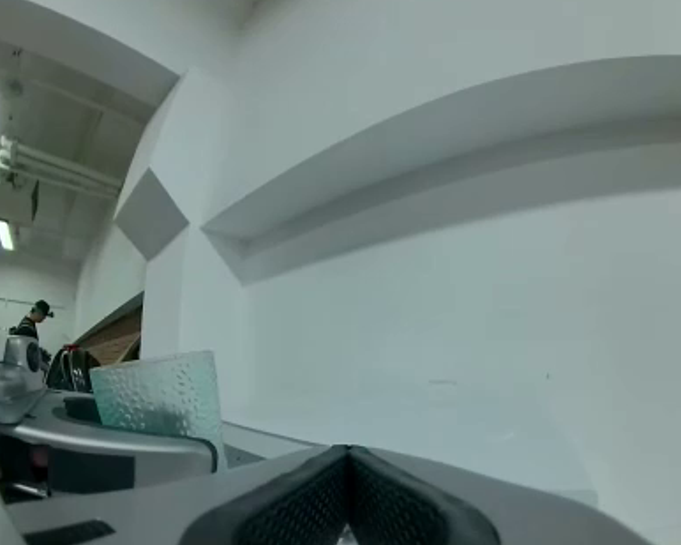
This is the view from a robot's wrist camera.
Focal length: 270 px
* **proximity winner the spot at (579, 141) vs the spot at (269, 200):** the spot at (579, 141)
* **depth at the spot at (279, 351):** 65.7cm
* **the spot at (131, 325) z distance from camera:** 153.2cm
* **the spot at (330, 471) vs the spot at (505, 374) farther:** the spot at (505, 374)
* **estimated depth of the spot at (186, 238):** 72.4cm
